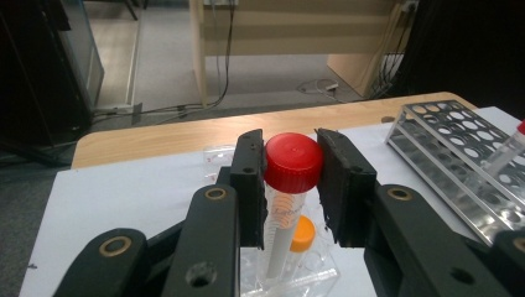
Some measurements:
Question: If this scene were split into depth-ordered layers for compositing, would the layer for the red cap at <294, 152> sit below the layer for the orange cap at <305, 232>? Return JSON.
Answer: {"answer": "no"}

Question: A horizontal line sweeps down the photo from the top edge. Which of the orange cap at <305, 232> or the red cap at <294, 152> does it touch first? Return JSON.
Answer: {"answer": "the red cap"}

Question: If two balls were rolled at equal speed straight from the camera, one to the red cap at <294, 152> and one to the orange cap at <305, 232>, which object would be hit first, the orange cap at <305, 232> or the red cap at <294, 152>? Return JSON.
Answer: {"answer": "the red cap"}

